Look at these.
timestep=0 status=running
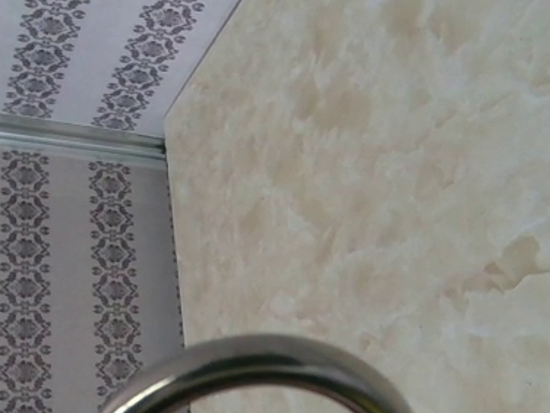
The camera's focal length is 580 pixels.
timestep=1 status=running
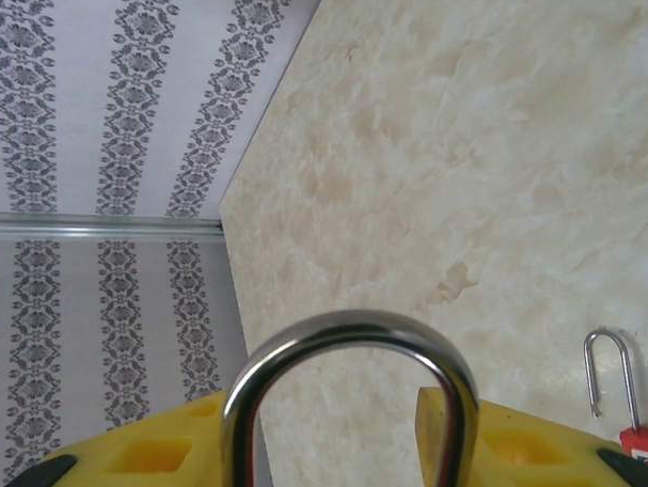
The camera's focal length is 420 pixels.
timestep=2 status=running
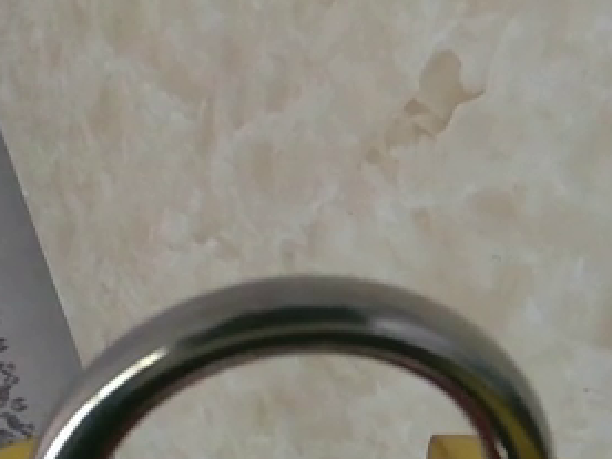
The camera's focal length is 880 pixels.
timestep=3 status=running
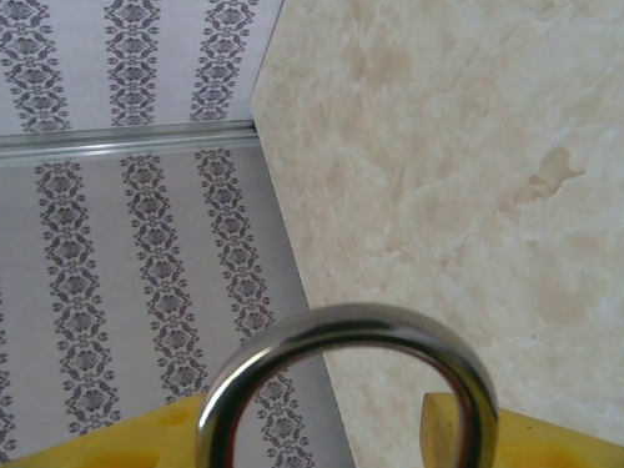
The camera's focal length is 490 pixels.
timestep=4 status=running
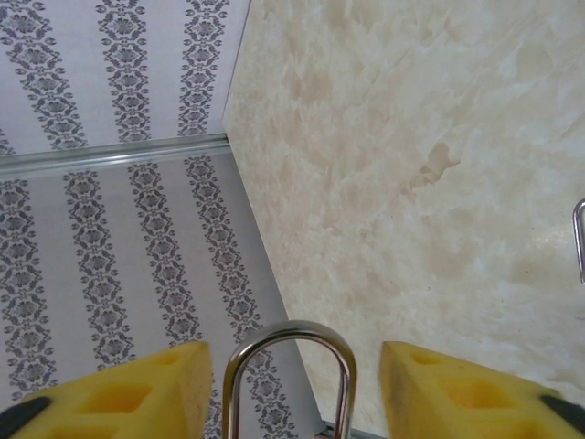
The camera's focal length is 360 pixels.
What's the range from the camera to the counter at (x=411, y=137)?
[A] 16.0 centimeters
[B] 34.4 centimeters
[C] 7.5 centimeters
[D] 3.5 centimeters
[B] 34.4 centimeters
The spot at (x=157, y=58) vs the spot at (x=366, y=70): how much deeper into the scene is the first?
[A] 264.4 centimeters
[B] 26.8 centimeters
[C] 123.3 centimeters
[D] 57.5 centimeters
[B] 26.8 centimeters
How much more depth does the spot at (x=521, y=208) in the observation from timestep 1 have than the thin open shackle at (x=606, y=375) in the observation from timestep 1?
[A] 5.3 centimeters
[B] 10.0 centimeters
[A] 5.3 centimeters
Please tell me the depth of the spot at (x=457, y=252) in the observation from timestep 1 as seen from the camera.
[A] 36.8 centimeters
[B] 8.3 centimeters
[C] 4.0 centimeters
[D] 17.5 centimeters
[A] 36.8 centimeters
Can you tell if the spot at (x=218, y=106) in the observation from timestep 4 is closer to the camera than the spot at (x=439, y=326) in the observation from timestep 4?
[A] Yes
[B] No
[B] No
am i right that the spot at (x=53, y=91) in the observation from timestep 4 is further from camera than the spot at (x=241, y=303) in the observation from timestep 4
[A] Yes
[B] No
[B] No
